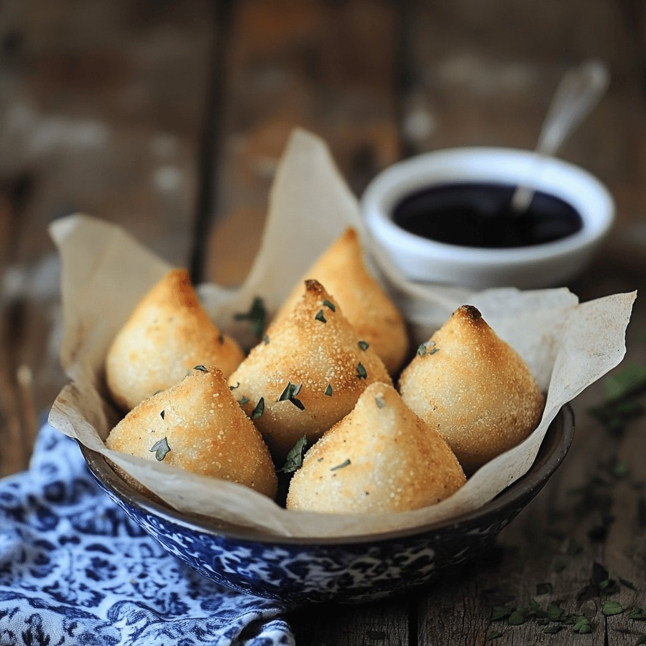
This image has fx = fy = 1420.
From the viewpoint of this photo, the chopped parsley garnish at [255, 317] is 51.7 centimeters away.
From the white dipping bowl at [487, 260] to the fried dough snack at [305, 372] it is 16.5 centimeters.
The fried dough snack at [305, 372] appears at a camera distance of 43.9 centimeters.
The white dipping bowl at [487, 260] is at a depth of 58.2 centimeters.
